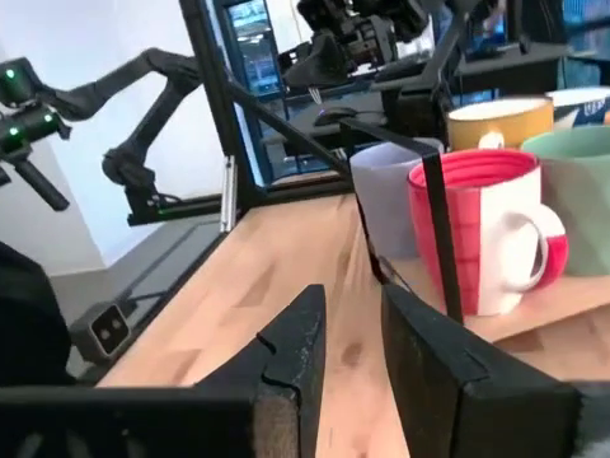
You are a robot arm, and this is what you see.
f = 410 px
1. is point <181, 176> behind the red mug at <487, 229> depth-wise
Yep
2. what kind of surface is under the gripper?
a light wooden tabletop
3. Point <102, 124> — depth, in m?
About 3.198 metres from the camera.
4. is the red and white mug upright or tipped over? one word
upright
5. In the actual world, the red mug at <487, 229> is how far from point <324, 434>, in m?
It comes to 0.180 metres.
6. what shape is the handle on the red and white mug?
a curved loop
